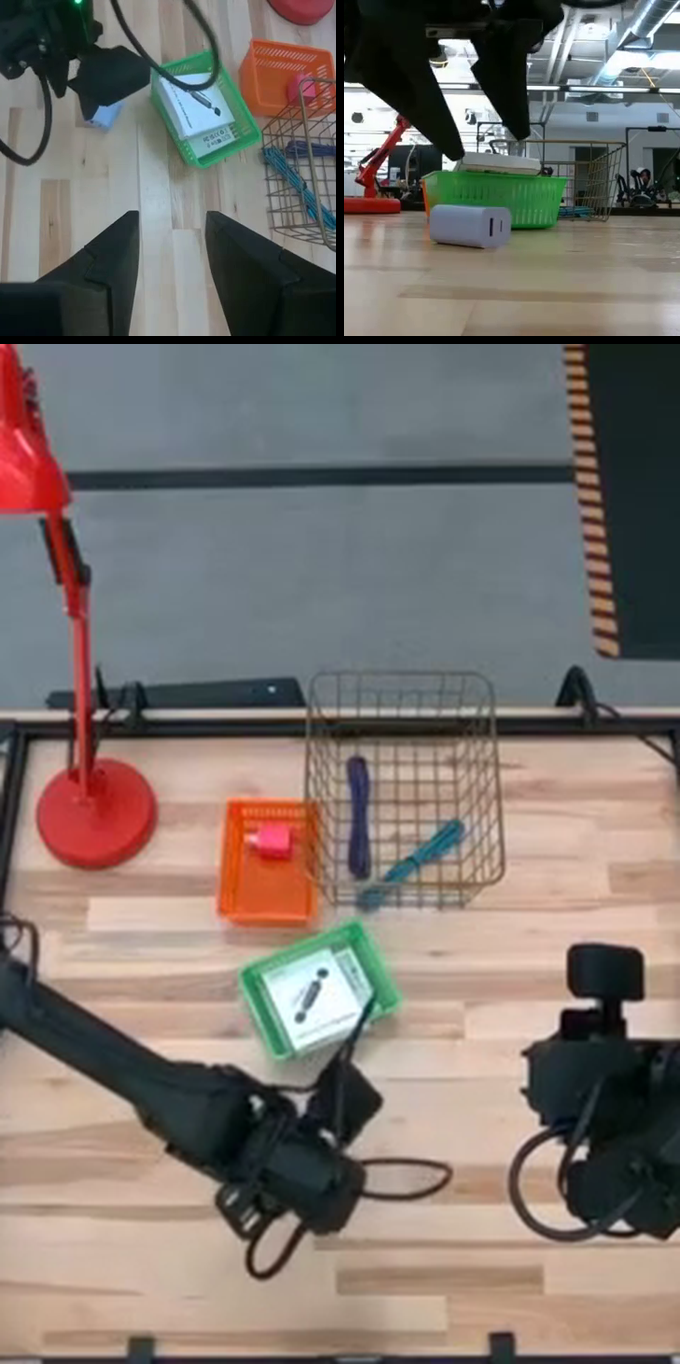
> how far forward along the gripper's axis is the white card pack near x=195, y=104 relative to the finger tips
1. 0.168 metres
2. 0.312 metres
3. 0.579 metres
2
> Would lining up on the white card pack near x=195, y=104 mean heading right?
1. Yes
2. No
1
